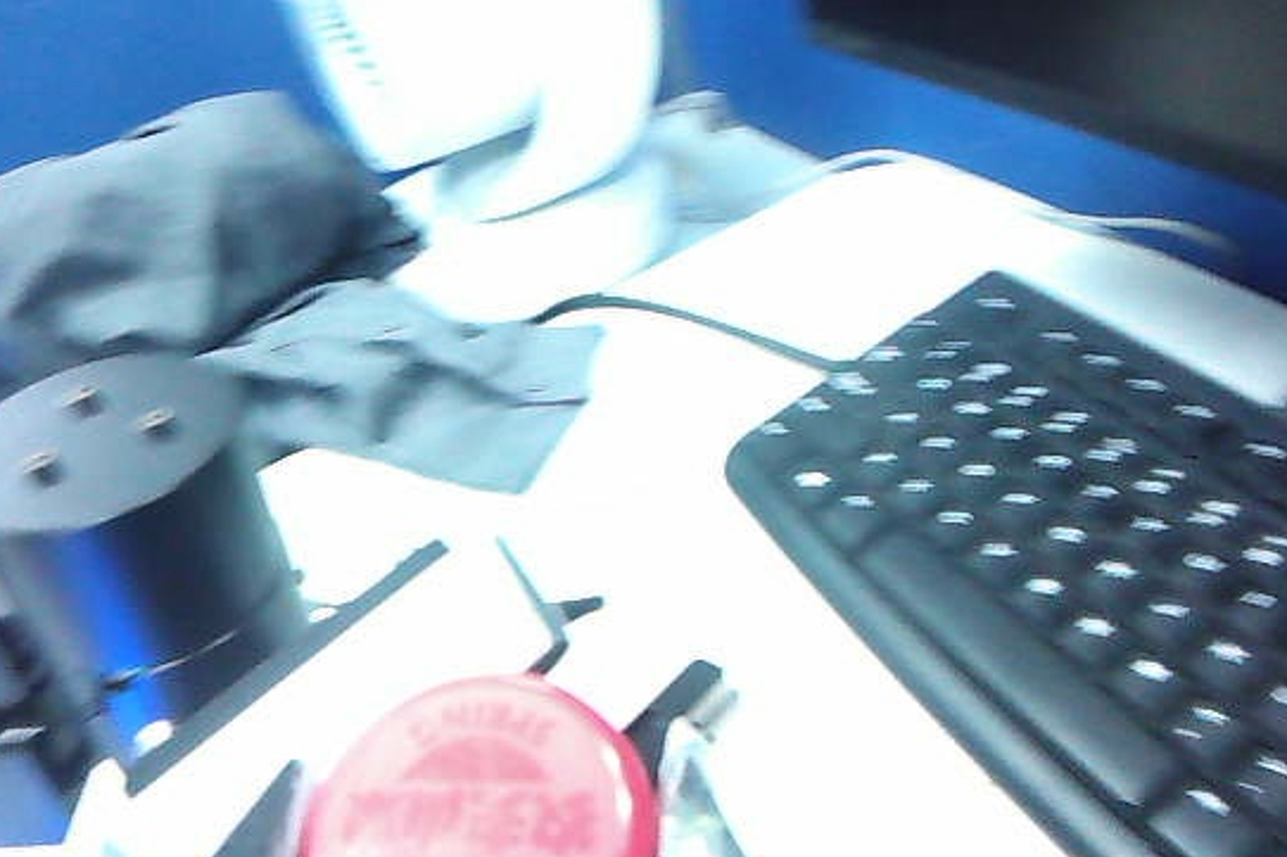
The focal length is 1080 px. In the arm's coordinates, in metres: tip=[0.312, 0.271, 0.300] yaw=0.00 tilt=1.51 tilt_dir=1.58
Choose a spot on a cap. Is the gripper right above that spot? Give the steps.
Cap: at (476, 832)
Spot straight below the gripper: (487, 777)
Gap right in the image ≈ 0.000 m
Gap up in the image ≈ -0.006 m
Image right, in the arm's axes = (cos(yaw), sin(yaw)) = (cos(0.00), sin(0.00)) = (1.000, 0.000)
Image up, in the arm's axes = (-sin(yaw), cos(yaw)) = (0.000, 1.000)
Move = gap right × image right + gap up × image up = 0.000 × (1.000, 0.000) + (-0.006) × (0.000, 1.000) = (0.000, -0.006) m
New position = tip + move = (0.312, 0.271) + (0.000, -0.006) = (0.312, 0.265) m
Length of the move = √(0.000² + (-0.006)²) = 0.006 m
Lined up (within 0.02 m)? 0.006 < 0.02, so yes
